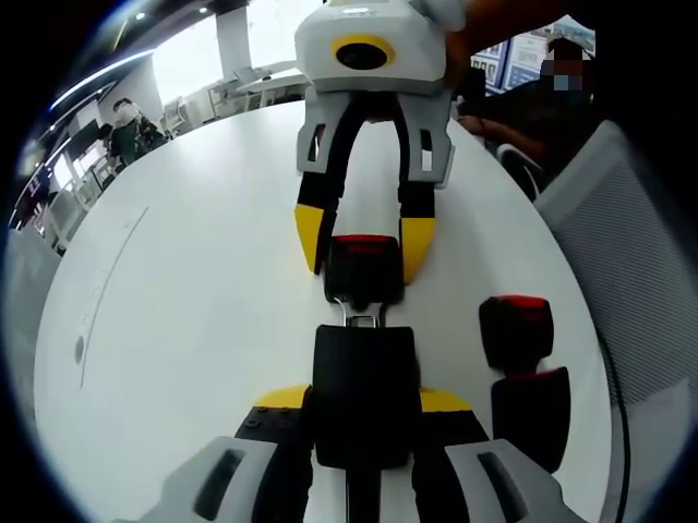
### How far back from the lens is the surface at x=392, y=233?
Around 18.8 centimetres.

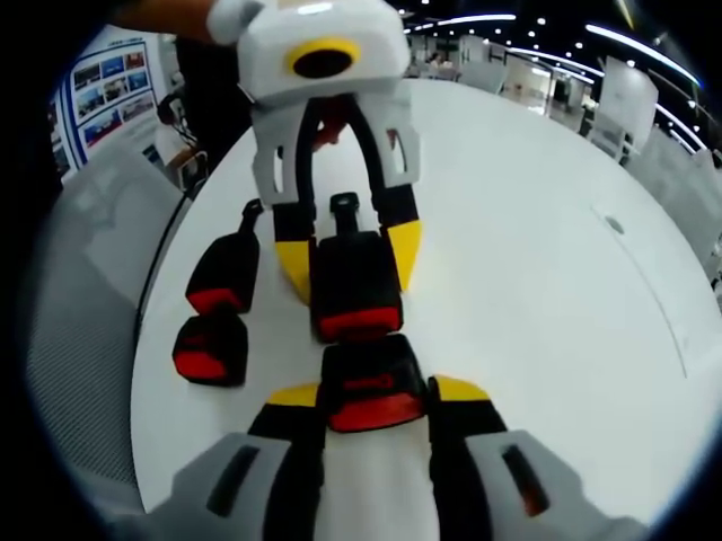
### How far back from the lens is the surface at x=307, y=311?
Around 15.9 centimetres.

